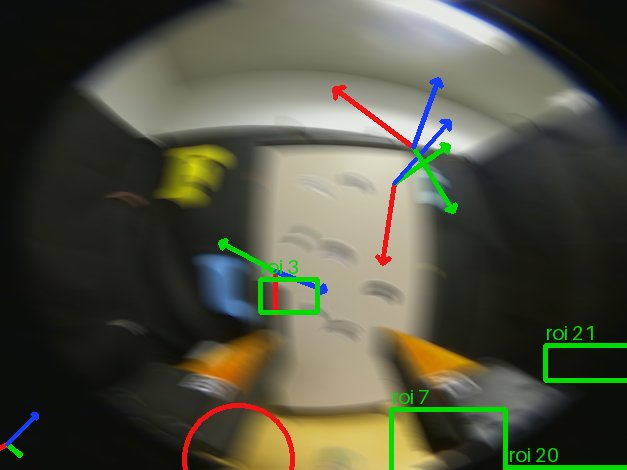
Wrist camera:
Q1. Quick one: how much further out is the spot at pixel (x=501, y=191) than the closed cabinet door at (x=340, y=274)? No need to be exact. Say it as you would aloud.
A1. three hundred seventy-nine millimetres

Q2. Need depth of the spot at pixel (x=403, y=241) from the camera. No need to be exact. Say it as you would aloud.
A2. four hundred nineteen millimetres

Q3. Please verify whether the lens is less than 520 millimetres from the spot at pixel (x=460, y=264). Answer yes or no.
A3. no

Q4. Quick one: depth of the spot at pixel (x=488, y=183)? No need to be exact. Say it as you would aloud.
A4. eight hundred ninety-one millimetres

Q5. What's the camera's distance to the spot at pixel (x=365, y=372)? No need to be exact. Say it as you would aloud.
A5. three hundred ninety-one millimetres

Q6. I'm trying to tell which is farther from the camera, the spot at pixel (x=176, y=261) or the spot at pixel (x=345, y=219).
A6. the spot at pixel (x=176, y=261)

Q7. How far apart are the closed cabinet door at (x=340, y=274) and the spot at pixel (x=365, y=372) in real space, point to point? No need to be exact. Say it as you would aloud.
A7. two hundred eighty-two millimetres

